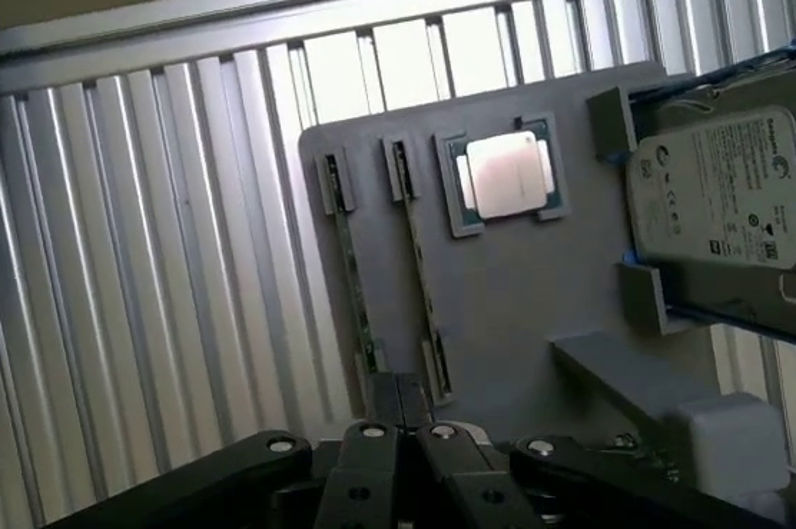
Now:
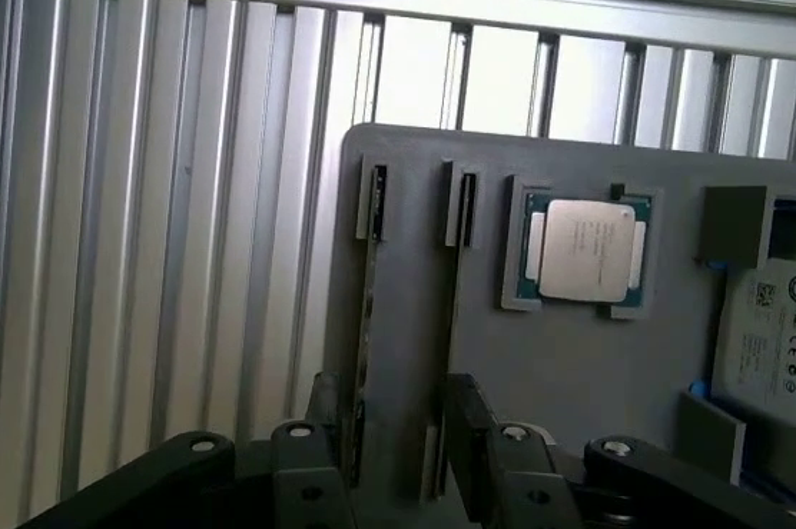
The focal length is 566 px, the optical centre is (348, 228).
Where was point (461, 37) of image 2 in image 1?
[368, 39]
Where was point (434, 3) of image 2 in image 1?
[337, 20]
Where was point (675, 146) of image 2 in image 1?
[556, 74]
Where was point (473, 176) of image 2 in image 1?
[400, 143]
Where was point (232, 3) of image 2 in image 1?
[184, 65]
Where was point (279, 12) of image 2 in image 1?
[222, 61]
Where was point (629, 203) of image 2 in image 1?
[528, 129]
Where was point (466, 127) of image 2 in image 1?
[389, 107]
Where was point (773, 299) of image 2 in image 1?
[651, 169]
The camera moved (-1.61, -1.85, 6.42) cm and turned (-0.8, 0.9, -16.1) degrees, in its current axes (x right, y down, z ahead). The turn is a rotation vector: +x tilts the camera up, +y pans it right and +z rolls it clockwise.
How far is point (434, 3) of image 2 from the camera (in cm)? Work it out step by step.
Match in image 1: (337, 20)
Lens distortion: small
With the camera's turn undone = (337, 20) rotated by (0.8, -0.9, 16.1) degrees = (388, 15)
Shift in x = 388 - 434 = -46 px
Pixels from centre = 388 - 348 = 40 px
Depth = (focal length * move right - pixels from centre * move ahead) / shift = (566 * (-1.61) - 40 * 6.42) / (-46) = (-911.26 - 256.8) / (-46) = -1168.06 / (-46) = 25.4 cm
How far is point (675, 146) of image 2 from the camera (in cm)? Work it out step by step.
Match in image 1: (556, 74)
Lens distortion: small
With the camera's turn undone = (556, 74) rotated by (0.8, -0.9, 16.1) degrees = (582, 129)
Shift in x = 582 - 675 = -93 px
Pixels from centre = 582 - 348 = 234 px
Depth = (focal length * move right - pixels from centre * move ahead) / shift = (566 * (-1.61) - 234 * 6.42) / (-93) = (-911.26 - 1502.28) / (-93) = -2413.54 / (-93) = 26.0 cm
